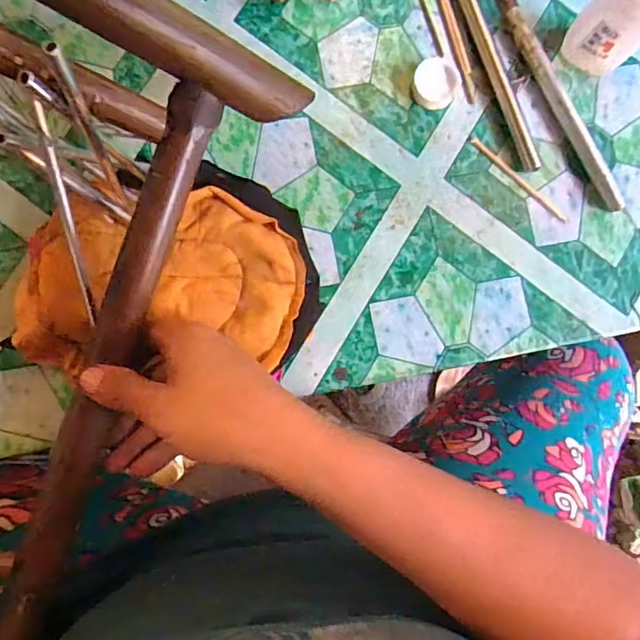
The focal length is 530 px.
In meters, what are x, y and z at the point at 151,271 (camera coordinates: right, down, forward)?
(-0.092, -0.026, 0.287)

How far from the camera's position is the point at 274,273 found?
1.116 ft

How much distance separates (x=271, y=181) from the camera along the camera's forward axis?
0.357 m

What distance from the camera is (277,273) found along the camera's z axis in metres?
0.340

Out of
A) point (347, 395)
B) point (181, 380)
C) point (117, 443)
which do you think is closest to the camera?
point (181, 380)

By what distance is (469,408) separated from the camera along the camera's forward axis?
1.593 ft

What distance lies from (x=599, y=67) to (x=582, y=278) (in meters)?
0.150

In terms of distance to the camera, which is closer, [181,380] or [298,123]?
[181,380]

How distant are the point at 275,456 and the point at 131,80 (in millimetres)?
271

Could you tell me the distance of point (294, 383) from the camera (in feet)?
1.134

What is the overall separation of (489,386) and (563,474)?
10.0cm

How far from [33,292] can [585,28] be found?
401 millimetres

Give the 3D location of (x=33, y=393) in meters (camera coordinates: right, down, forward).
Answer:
(-0.180, 0.046, 0.330)

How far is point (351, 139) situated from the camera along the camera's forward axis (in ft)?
1.195

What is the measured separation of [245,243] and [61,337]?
0.409 ft

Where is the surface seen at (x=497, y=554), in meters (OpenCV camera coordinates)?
(0.085, 0.113, 0.254)

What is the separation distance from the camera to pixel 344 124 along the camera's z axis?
0.365m

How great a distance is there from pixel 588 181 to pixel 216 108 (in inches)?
10.31

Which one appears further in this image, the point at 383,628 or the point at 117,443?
the point at 117,443

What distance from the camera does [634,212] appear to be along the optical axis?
0.378 metres

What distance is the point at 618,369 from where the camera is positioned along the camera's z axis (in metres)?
0.497

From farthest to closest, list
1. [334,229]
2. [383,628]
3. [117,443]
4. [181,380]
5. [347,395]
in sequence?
[347,395]
[334,229]
[117,443]
[181,380]
[383,628]

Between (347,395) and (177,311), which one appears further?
(347,395)
